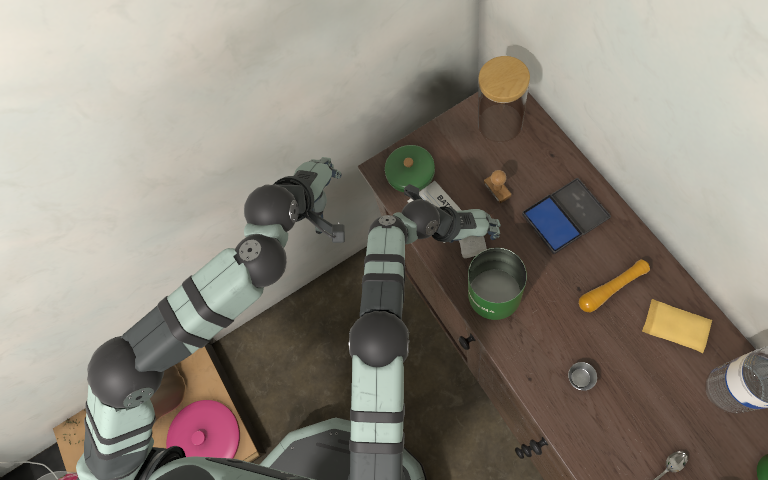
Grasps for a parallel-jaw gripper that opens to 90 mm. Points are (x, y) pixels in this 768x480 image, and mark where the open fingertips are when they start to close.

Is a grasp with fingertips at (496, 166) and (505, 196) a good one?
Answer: Yes

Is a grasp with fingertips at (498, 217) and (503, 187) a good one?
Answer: No

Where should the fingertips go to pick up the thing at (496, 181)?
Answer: [[486, 181], [510, 182]]

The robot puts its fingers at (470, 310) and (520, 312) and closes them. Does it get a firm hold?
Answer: No

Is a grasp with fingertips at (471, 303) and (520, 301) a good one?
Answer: Yes

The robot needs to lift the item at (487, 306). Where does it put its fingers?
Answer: [[470, 300], [519, 304]]

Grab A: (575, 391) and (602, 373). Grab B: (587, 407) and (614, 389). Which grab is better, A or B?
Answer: A

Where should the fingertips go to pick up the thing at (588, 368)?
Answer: [[580, 360], [588, 393]]

